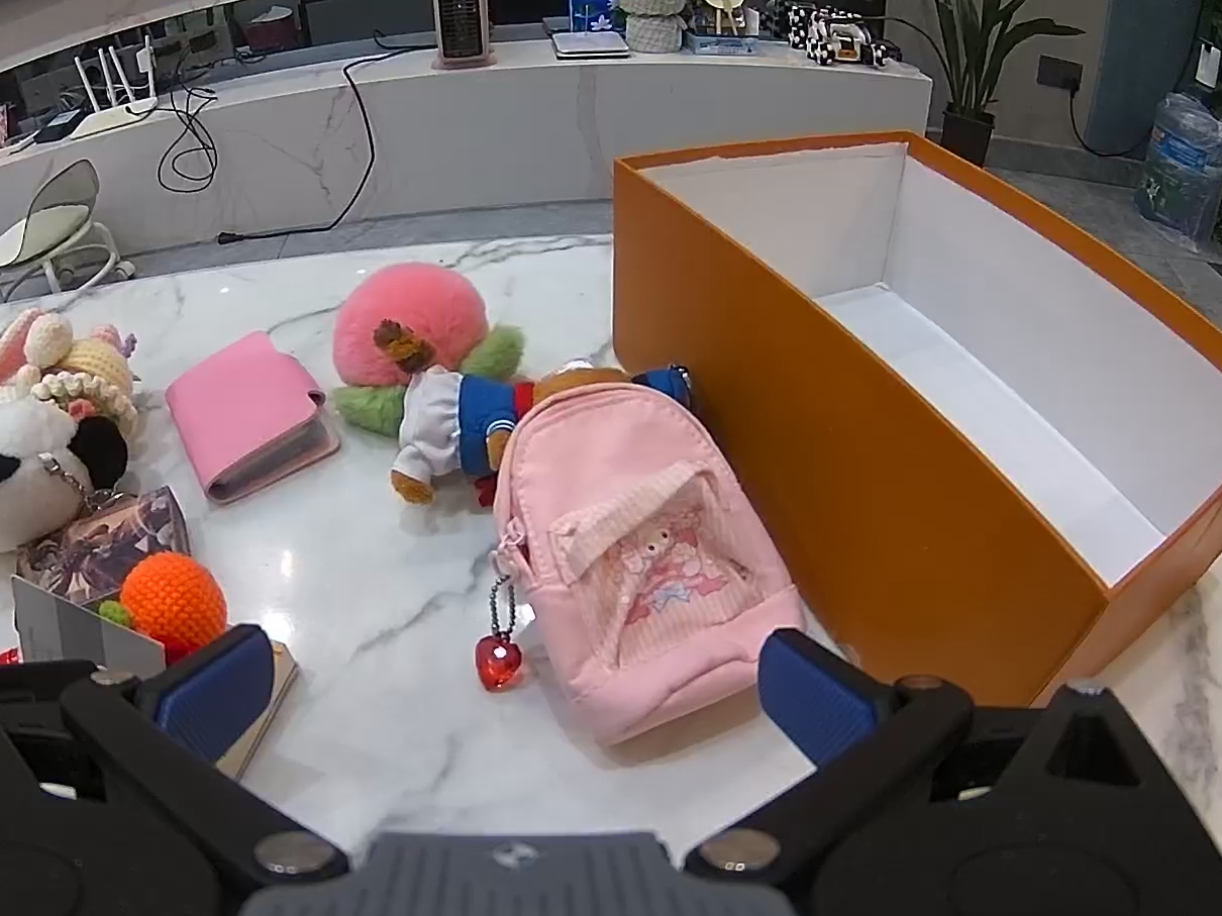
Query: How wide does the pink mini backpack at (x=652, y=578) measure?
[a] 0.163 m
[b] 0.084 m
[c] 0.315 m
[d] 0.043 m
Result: [b] 0.084 m
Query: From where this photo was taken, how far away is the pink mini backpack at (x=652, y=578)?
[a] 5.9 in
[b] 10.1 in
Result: [b] 10.1 in
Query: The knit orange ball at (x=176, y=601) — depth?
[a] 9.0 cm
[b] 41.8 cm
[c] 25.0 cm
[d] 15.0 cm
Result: [c] 25.0 cm
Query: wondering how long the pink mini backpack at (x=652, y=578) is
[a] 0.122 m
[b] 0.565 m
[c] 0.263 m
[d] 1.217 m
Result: [a] 0.122 m
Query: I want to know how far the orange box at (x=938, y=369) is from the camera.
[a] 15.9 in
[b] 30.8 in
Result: [a] 15.9 in
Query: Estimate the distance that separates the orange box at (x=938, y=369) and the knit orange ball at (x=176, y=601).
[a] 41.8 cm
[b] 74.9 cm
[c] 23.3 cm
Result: [a] 41.8 cm
